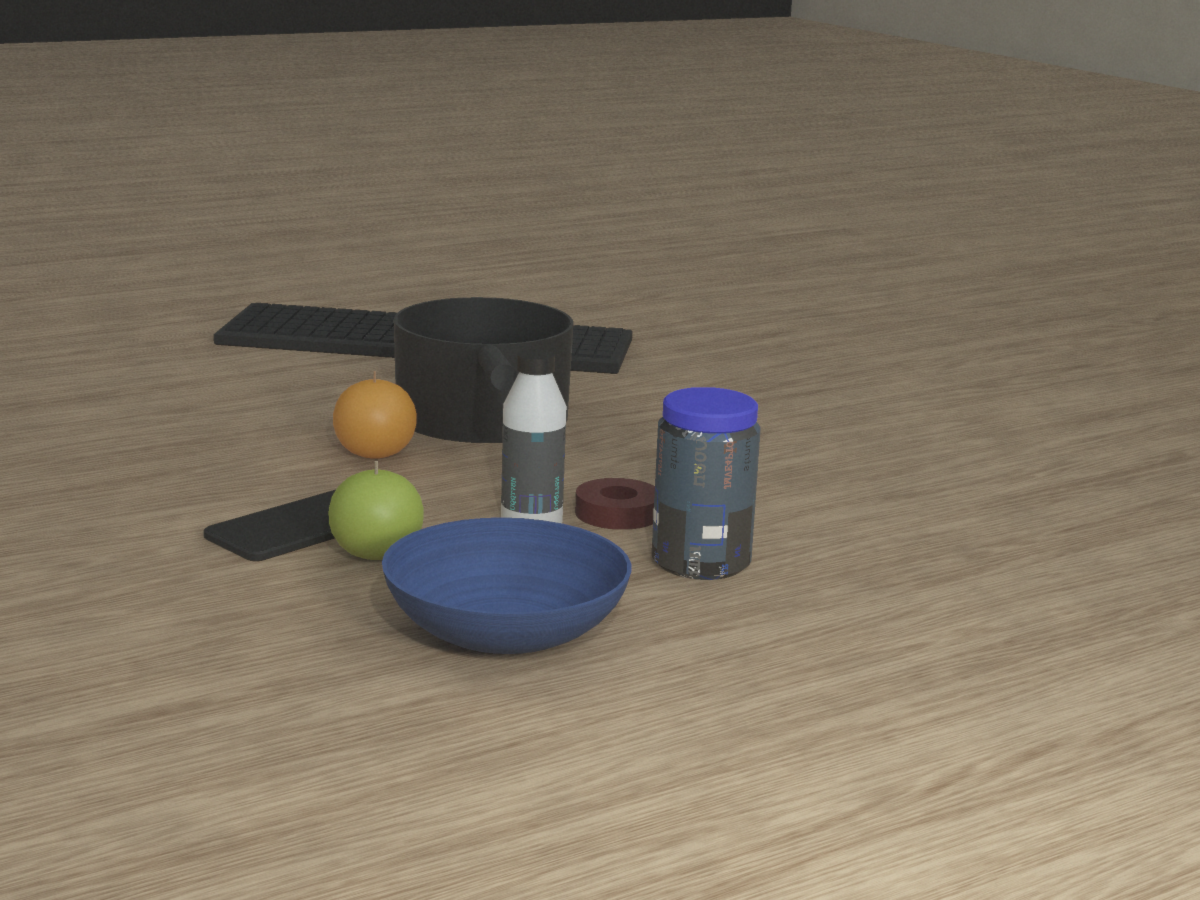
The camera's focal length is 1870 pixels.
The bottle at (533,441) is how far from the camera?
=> 150 centimetres
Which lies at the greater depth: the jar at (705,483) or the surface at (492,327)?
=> the surface at (492,327)
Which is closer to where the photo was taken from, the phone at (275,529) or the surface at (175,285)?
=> the phone at (275,529)
